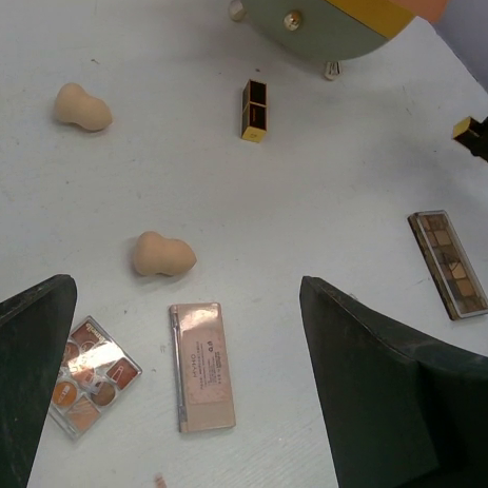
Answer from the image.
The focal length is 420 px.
Q: Roughly how long would you say the pink palette @ (203, 365) is?
A: About 10.4 centimeters.
Q: Quick check: how far is the pink palette @ (203, 365) from the round-pan palette @ (92, 374)?
A: About 9.2 centimeters.
Q: Width across the pink palette @ (203, 365), please.
A: About 4.6 centimeters.
Q: What's the camera's distance to the pink palette @ (203, 365)?
A: About 35.1 centimeters.
Q: What's the range from the camera to the round-pan palette @ (92, 374)?
A: About 32.9 centimeters.
